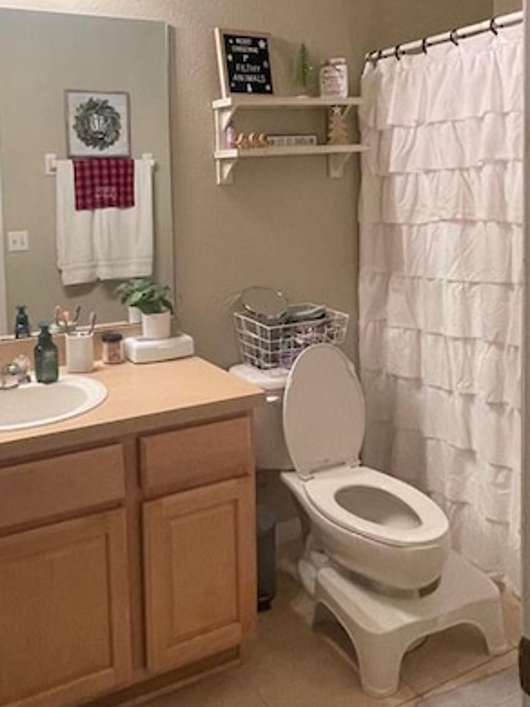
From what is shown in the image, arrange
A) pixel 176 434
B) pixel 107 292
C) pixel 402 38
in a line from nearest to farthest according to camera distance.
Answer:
1. pixel 176 434
2. pixel 107 292
3. pixel 402 38

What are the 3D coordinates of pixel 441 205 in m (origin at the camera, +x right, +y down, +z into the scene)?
(0.60, -0.54, 2.28)

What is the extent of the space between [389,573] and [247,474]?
493mm

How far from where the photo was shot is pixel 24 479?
151cm

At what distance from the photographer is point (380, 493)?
230 cm

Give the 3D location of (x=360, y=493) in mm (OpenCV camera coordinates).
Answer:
(282, 423, 2307)

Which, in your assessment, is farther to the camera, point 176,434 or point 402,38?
point 402,38

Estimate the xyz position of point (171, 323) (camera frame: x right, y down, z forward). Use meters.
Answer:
(-0.33, -0.12, 2.14)

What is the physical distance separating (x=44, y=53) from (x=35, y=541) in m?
1.38

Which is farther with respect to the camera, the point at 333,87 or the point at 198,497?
the point at 333,87

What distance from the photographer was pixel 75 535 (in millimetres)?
1625

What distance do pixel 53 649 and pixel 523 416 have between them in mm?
1411

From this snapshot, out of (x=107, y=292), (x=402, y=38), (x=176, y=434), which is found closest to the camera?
(x=176, y=434)

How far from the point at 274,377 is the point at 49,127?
1.12 metres

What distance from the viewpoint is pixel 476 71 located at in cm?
206

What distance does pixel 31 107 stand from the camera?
178cm

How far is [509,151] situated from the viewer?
2.04 m

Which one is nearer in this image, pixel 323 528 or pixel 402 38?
pixel 323 528

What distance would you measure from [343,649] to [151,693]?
2.02 feet

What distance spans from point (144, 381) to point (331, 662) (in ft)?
3.35

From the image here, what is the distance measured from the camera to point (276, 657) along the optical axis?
7.24 ft

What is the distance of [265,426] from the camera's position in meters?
2.29

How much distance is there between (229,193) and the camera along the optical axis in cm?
226
